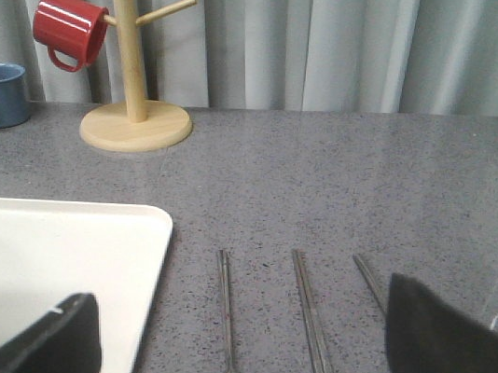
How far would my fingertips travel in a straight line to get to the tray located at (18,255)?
34.5 centimeters
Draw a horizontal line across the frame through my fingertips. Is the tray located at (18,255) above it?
yes
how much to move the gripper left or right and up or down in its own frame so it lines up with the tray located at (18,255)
19.5 centimeters left, then 11.7 centimeters down
